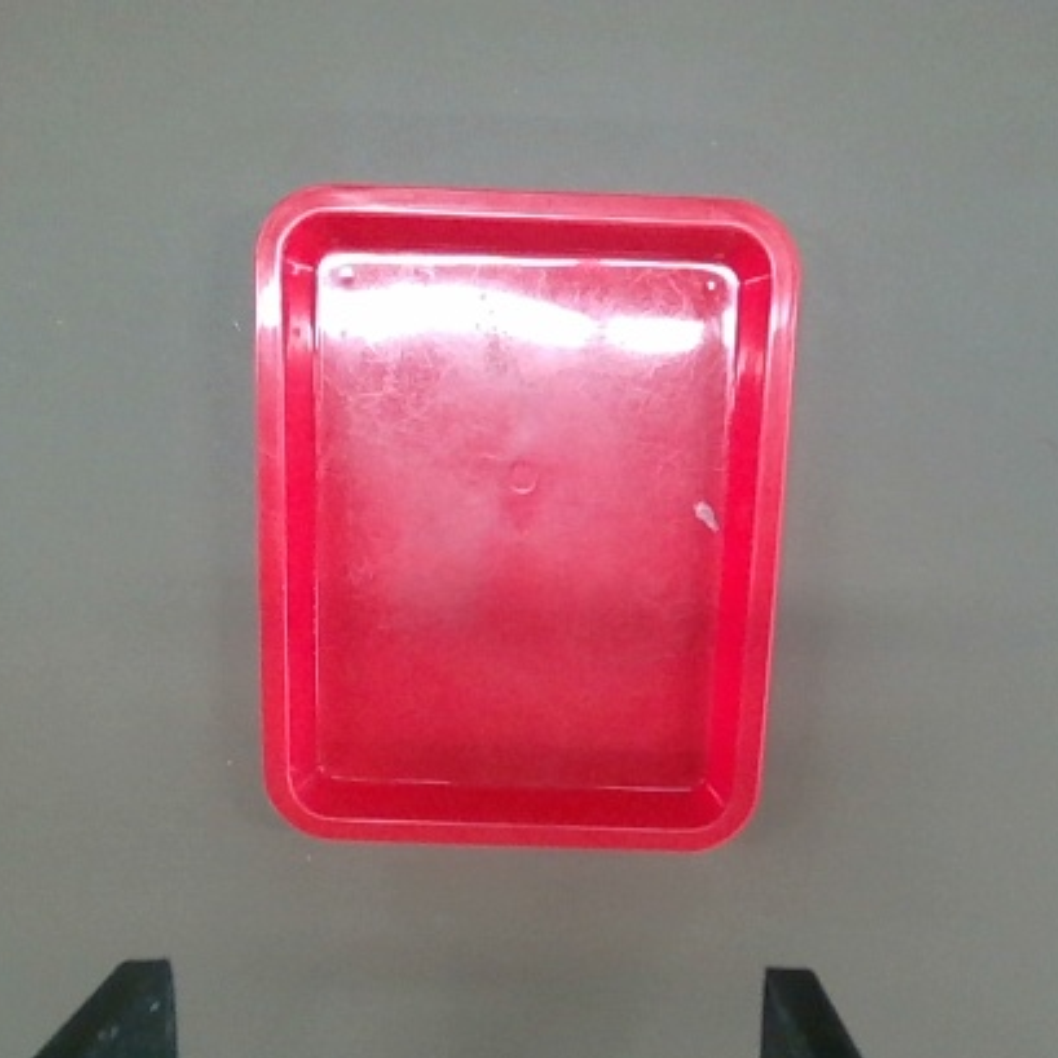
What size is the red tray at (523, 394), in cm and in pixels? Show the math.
True span ≈ 32.8 cm
Edge pixels: (511, 841), (529, 195)
Span in the image = √((529 − 511)² + (841 − 195)²) = 646 px
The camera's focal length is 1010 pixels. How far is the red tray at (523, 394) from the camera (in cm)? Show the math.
Depth = focal length × true span / span in the image = 1010 × 32.8 / 646 = 51.3 cm
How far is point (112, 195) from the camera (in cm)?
50.5
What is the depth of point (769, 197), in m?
0.504
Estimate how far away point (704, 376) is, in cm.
52.1
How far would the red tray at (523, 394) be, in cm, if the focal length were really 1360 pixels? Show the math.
Depth = focal length × true span / span in the image = 1360 × 32.8 / 646 = 69.1 cm
